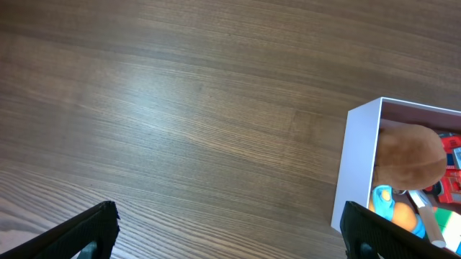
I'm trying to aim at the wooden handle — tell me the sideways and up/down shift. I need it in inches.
right: 10.7, down: 6.8

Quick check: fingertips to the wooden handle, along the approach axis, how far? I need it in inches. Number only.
6.6

